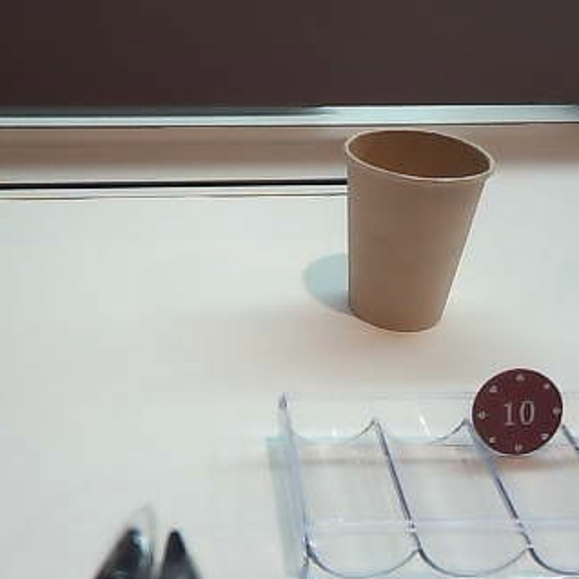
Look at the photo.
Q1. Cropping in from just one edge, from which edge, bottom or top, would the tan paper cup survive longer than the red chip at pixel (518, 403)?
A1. bottom

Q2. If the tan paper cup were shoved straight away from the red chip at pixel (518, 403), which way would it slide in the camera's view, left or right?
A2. left

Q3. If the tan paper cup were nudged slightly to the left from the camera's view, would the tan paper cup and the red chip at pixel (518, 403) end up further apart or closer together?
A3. further apart

